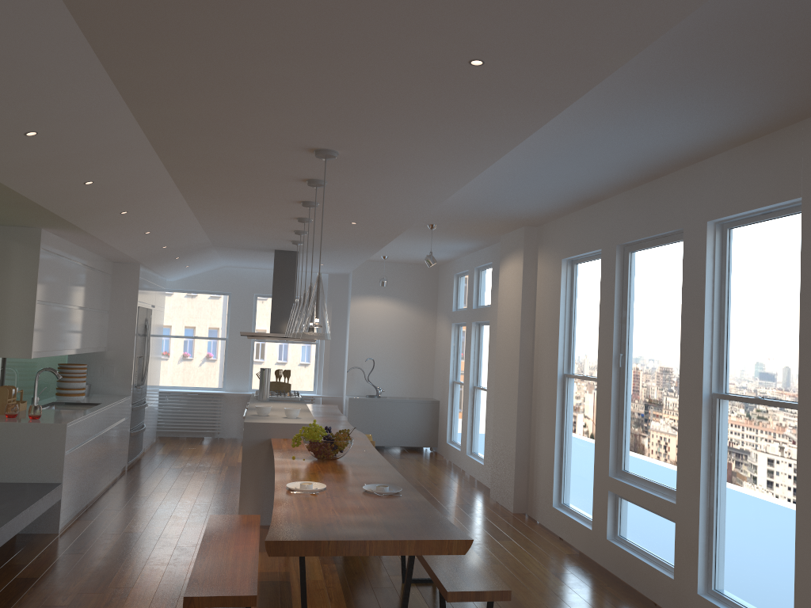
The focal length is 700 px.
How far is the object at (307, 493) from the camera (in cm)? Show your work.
Edge pixels: (290, 492), (318, 494)
Real size ≈ 15.0 cm
Size in pixels = √((318 − 290)² + (494 − 492)²) = 28 px
Distance from the camera = focal length × real size / size in pixels = 700 × 15.0 / 28 = 375.0 cm
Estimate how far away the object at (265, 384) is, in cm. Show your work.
Edge pixels: (264, 367), (264, 401)
Real size ≈ 36.4 cm
Size in pixels = 401 − 367 = 34 px
Distance from the camera = focal length × real size / size in pixels = 700 × 36.4 / 34 = 749.4 cm
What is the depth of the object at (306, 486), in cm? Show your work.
Edge pixels: (286, 485), (326, 487)
Real size ≈ 22.4 cm
Size in pixels = √((326 − 286)² + (487 − 485)²) = 40 px
Distance from the camera = focal length × real size / size in pixels = 700 × 22.4 / 40 = 392.0 cm
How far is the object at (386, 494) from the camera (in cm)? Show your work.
Edge pixels: (375, 494), (401, 494)
Real size ≈ 14.1 cm
Size in pixels = 401 − 375 = 26 px
Distance from the camera = focal length × real size / size in pixels = 700 × 14.1 / 26 = 379.6 cm
